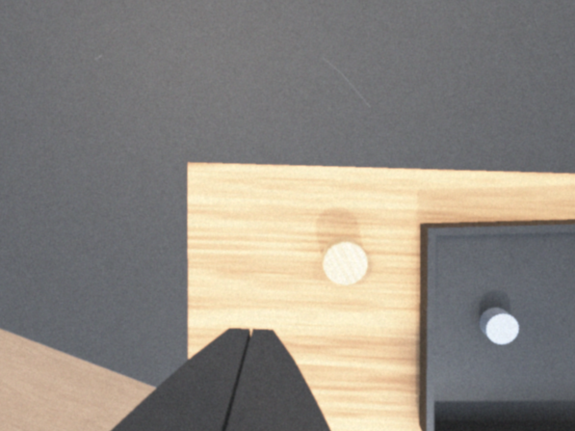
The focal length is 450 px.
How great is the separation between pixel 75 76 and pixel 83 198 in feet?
0.31

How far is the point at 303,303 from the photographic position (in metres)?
0.36

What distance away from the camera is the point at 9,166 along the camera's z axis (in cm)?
36.1

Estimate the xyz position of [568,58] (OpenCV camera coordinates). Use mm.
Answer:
(207, -116, 328)

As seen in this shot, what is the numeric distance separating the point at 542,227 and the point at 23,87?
1.344 feet

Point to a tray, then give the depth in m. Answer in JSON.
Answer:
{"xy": [544, 348], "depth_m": 0.357}

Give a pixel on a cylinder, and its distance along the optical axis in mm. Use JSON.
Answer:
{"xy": [344, 260], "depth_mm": 335}

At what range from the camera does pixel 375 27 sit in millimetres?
332

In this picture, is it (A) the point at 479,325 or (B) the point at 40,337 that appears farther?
(B) the point at 40,337

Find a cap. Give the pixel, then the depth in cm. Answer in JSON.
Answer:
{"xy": [499, 325], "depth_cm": 34.1}

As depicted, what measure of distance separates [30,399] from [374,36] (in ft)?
5.24

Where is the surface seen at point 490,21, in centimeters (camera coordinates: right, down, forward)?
(14.9, -14.2, 32.7)

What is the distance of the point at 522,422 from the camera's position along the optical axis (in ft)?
1.19

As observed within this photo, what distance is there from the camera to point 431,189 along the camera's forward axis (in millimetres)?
346

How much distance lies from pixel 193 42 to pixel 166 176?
10.5 centimetres

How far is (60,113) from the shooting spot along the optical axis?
353 millimetres

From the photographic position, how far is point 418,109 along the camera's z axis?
0.34m

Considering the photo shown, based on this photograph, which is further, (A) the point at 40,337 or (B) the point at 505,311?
(A) the point at 40,337

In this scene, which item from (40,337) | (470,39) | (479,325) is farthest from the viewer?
(40,337)

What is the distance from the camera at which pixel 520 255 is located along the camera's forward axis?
347 mm
